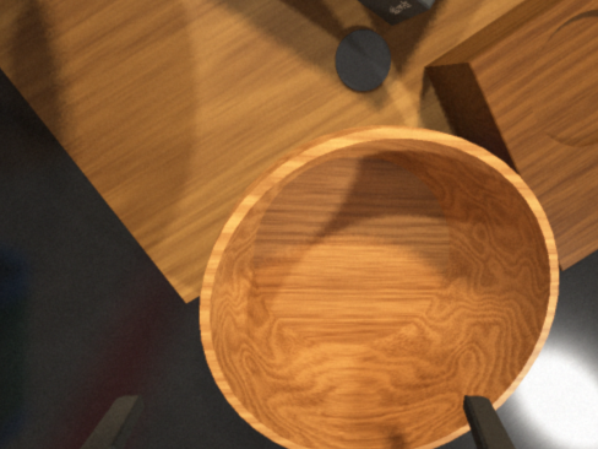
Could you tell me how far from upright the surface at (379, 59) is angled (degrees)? 90
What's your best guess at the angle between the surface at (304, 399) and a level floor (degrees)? 80
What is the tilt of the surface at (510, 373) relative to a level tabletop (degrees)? 88
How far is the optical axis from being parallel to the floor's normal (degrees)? 16
